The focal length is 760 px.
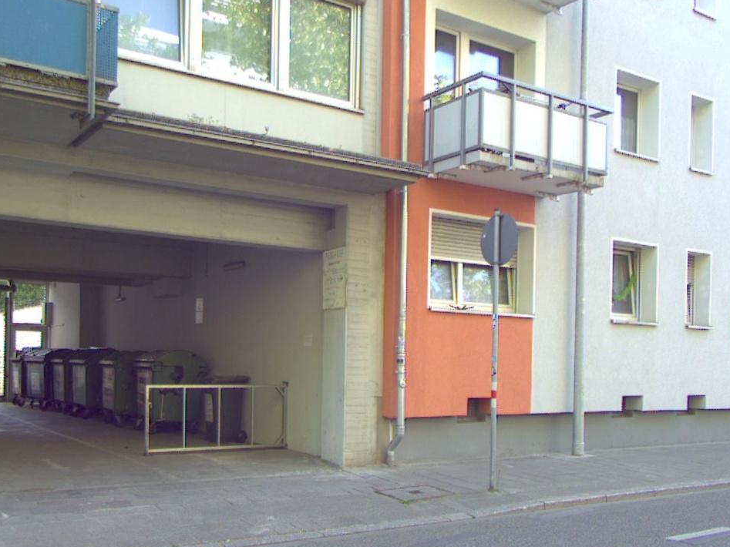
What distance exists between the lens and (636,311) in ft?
46.6

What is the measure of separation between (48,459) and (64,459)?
0.60 ft

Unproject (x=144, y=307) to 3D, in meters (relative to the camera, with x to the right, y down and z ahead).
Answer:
(-4.81, 0.69, 16.07)

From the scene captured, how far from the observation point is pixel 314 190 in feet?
32.7

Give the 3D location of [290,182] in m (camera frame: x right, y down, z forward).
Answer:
(-0.96, -1.11, 9.80)

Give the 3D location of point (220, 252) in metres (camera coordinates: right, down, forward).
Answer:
(-2.58, -0.37, 13.32)

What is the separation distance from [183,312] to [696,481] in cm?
902

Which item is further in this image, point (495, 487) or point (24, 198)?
point (495, 487)

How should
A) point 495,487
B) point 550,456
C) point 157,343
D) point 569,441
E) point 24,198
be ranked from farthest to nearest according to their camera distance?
point 157,343
point 569,441
point 550,456
point 495,487
point 24,198

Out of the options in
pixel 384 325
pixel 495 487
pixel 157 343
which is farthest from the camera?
pixel 157 343

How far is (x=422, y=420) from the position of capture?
427 inches

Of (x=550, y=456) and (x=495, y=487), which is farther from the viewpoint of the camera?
(x=550, y=456)

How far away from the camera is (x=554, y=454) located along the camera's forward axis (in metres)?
11.6

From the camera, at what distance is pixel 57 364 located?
54.1 ft

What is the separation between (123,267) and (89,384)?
316 cm

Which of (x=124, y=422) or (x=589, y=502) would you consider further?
(x=124, y=422)

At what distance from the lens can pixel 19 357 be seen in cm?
1832

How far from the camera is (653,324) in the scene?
14078 mm

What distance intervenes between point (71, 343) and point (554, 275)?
12073mm

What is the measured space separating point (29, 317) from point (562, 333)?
14.8 m

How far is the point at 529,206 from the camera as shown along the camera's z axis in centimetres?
1226

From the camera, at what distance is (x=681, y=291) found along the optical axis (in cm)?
1533

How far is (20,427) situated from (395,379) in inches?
262
